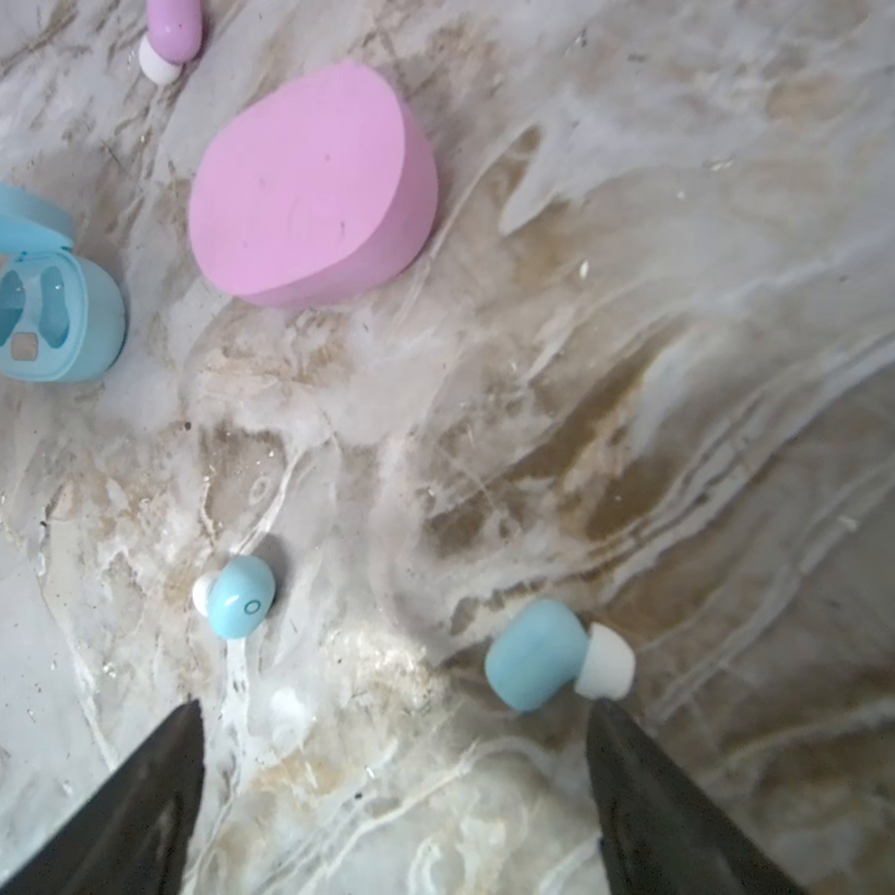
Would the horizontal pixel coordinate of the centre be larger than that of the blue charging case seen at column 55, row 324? Yes.
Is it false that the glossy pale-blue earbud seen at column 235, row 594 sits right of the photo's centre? Yes.
